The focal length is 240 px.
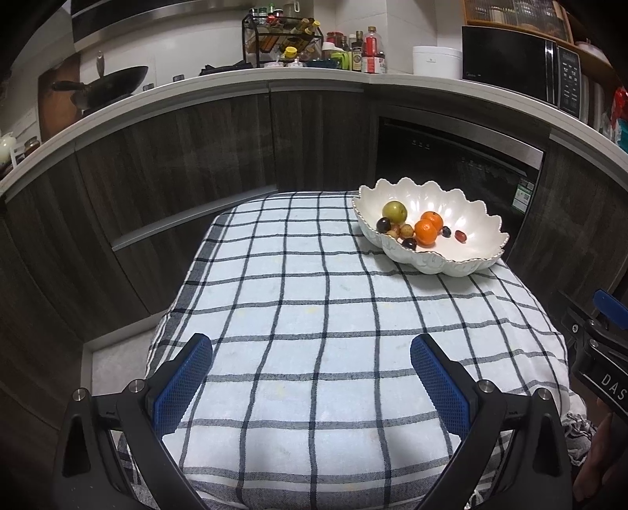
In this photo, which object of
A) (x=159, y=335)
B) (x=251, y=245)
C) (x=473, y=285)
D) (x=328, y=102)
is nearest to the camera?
(x=159, y=335)

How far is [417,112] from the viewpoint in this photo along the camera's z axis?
0.591 m

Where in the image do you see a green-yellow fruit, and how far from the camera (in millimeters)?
(394, 210), 413 millimeters

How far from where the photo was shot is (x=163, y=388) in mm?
65

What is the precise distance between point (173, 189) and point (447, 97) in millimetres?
838

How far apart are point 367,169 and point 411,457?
96.3 cm

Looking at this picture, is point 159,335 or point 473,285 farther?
point 473,285

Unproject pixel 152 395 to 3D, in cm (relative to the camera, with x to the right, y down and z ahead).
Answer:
(-5.4, 4.4, 6.0)

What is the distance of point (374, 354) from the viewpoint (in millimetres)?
249

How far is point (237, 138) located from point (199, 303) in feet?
1.717

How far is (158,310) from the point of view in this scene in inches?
30.43

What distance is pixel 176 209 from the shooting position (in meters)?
0.632

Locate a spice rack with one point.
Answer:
(283, 35)

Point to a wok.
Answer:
(105, 82)

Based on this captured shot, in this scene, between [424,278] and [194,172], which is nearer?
[424,278]

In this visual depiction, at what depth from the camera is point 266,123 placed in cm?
62.2

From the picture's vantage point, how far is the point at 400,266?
362 millimetres

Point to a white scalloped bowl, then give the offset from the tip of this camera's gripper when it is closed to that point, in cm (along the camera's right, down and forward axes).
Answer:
(475,232), offset (32.5, -10.4, 26.1)

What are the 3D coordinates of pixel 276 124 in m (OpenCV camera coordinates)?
(-0.104, -0.434, 0.639)

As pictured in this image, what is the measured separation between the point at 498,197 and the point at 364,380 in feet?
1.974

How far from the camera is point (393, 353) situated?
248mm

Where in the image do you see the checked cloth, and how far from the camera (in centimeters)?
(314,297), 31.8 centimeters
